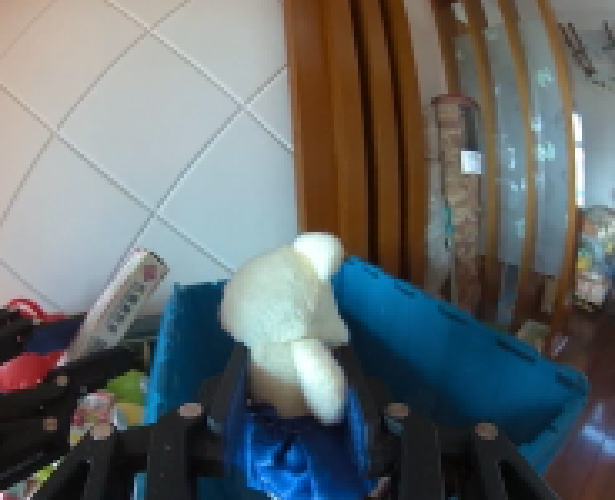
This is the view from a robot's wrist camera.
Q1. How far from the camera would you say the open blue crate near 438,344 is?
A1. 40.8 centimeters

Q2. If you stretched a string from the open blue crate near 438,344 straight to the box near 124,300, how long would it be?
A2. 41.5 centimeters

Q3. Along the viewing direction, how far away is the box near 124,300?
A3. 14.1 centimeters

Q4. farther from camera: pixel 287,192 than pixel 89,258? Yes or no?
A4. yes

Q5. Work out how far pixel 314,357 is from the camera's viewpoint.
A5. 10.0 centimeters

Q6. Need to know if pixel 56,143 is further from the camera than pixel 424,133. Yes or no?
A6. no

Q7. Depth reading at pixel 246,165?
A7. 90.3 centimeters

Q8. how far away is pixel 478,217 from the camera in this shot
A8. 113.1 centimeters

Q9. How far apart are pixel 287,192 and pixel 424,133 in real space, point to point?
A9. 55.9 centimeters

